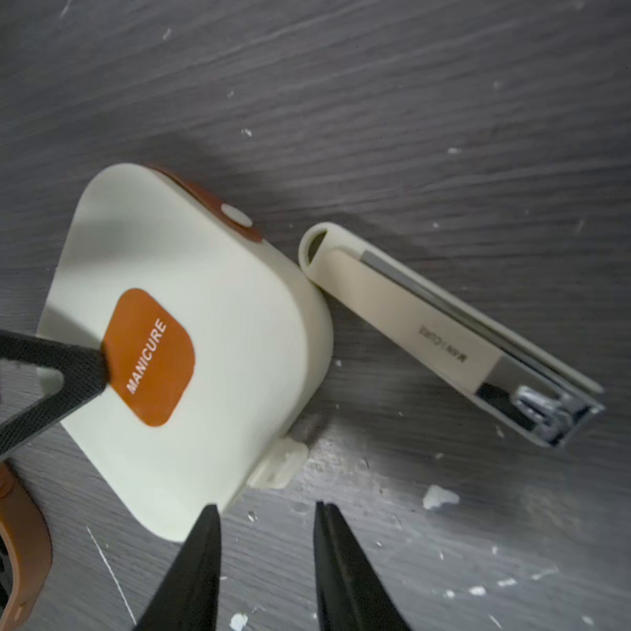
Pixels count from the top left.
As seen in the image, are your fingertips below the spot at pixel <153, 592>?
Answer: no
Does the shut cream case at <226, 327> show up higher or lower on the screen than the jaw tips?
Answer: higher
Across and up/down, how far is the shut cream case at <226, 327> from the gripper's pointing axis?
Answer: left: 0.018 m, up: 0.037 m
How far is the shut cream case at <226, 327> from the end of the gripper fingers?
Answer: 0.052 m
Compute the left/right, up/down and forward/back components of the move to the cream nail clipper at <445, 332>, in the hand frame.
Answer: right: 0.043 m, up: 0.041 m, forward: 0.022 m
